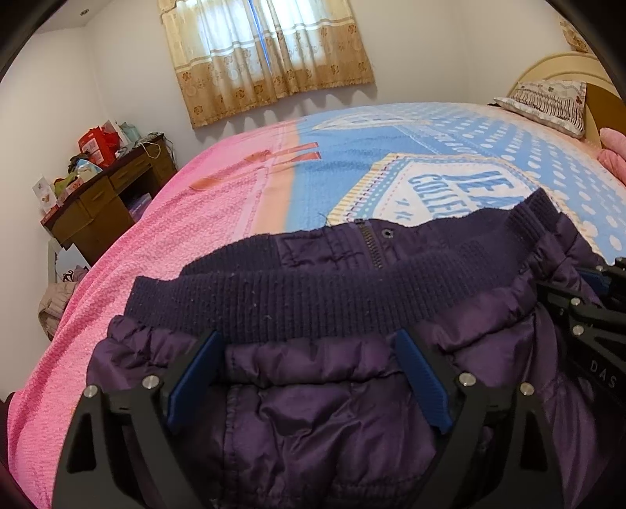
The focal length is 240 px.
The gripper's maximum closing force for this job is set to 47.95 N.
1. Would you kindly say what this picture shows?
The picture shows a dark purple padded garment held by black grippers above a colourful bed in a bedroom.
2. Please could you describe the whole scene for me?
This is a bedroom with pale walls, a curtained window and a bed covered in pink and blue fabric. Black grippers with blue pads hold a dark purple quilted garment in the foreground. A brown wooden desk with assorted items on top stands to the left, and a patterned pillow lies near the headboard on the right.
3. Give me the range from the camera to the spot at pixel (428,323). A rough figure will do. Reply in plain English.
The spot at pixel (428,323) is at a depth of 4 inches.
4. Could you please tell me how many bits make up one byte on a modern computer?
Eight bits
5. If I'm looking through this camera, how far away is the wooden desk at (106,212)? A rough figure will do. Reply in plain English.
Looking through the camera, the wooden desk at (106,212) is about 39 inches away.
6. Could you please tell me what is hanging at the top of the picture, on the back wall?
It is a pair of beige patterned curtains over a window.
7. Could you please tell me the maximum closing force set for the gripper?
The maximum closing force is set to 47.95 N.
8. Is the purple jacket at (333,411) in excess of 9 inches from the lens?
Nope.
